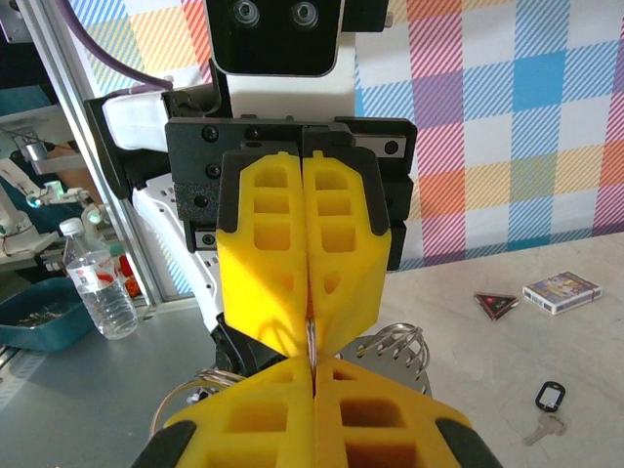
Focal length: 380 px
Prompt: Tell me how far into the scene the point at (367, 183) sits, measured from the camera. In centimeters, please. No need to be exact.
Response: Close to 13 centimeters.

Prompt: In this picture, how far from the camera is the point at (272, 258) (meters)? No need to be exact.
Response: It's about 0.10 meters away.

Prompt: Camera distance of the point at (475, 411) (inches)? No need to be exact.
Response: Depth: 17 inches.

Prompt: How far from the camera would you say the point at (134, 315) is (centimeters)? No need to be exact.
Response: It's roughly 72 centimeters from the lens.

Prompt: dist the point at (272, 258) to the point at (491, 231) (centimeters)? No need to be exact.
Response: It comes to 77 centimeters.

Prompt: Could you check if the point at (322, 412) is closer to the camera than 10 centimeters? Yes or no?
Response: yes

